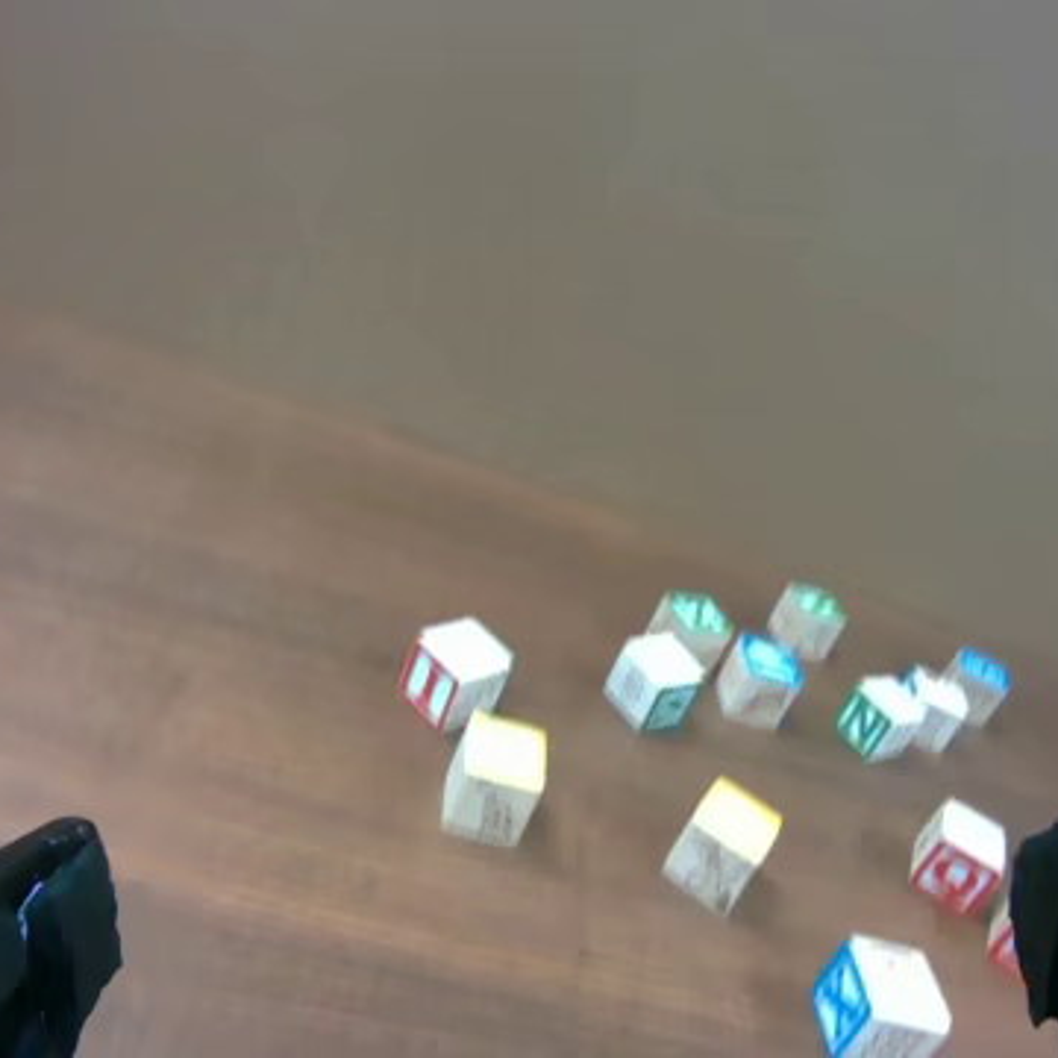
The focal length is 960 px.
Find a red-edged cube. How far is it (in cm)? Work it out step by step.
Pixel: (962, 850)
Endpoints: (938, 900), (985, 819)
Size in the image = sqrt((985 - 938)**2 + (900 - 819)**2) = 94 px
Real size ~ 4.2 cm
Depth = focal length * real size / size in the image = 960 * 4.2 / 94 = 42.9 cm
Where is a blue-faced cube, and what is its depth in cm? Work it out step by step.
Pixel: (883, 1012)
Endpoints: (815, 996), (941, 996)
Size in the image = 941 - 815 = 126 px
Real size ~ 4.3 cm
Depth = focal length * real size / size in the image = 960 * 4.3 / 126 = 32.8 cm
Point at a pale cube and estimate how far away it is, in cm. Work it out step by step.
Pixel: (498, 768)
Endpoints: (478, 842), (512, 720)
Size in the image = sqrt((512 - 478)**2 + (842 - 720)**2) = 127 px
Real size ~ 4.6 cm
Depth = focal length * real size / size in the image = 960 * 4.6 / 127 = 34.8 cm
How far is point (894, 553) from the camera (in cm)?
67.6
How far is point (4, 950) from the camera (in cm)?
7.7
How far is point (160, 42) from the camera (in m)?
0.514
